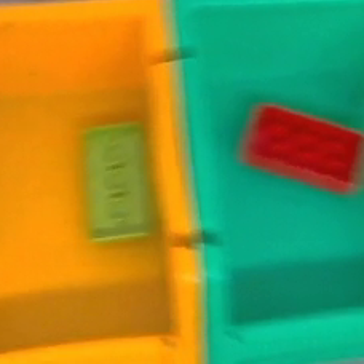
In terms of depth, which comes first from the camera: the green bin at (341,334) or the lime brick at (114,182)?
The green bin.
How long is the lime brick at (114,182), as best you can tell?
About 65 millimetres.
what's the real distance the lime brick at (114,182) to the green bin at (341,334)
About 143 millimetres.
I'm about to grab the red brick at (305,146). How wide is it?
About 36 millimetres.
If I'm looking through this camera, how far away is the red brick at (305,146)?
About 346 millimetres.
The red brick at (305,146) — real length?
About 64 millimetres.
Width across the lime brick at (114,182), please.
About 33 millimetres.
